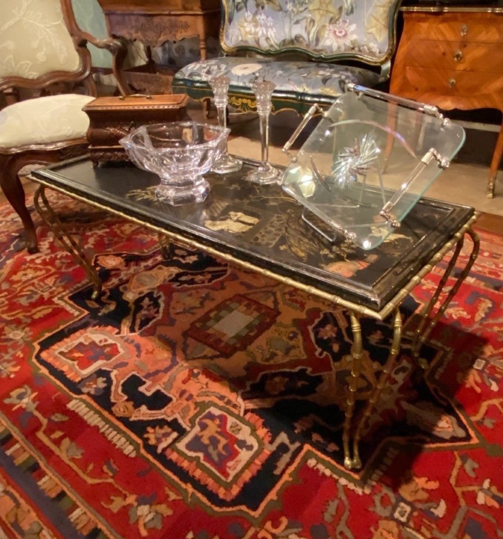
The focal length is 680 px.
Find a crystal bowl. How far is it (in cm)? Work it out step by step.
Position in the image: (177, 156)
Endpoints: (119, 142), (213, 163)
Apparent span = √((213 - 119)² + (163 - 142)²) = 96 px
True span ≈ 23.2 cm
Depth = focal length · true span / apparent span = 680 · 23.2 / 96 = 164.3 cm
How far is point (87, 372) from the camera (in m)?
1.725
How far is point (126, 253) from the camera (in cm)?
223.1
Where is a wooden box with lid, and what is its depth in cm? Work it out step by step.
Position in the image: (126, 121)
Endpoints: (88, 138), (186, 96)
Apparent span = √((186 - 88)² + (138 - 96)²) = 107 px
True span ≈ 27.7 cm
Depth = focal length · true span / apparent span = 680 · 27.7 / 107 = 176.0 cm
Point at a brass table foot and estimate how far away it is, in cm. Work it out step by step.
Position in the image: (379, 382)
Endpoints: (354, 460), (399, 309)
Apparent span = √((399 - 354)² + (460 - 309)²) = 158 px
True span ≈ 30.6 cm
Depth = focal length · true span / apparent span = 680 · 30.6 / 158 = 131.7 cm
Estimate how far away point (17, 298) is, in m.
2.010
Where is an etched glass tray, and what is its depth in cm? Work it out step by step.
Position in the image: (369, 164)
Endpoints: (303, 213), (440, 114)
Apparent span = √((440 - 303)² + (213 - 114)²) = 169 px
True span ≈ 39.3 cm
Depth = focal length · true span / apparent span = 680 · 39.3 / 169 = 158.1 cm
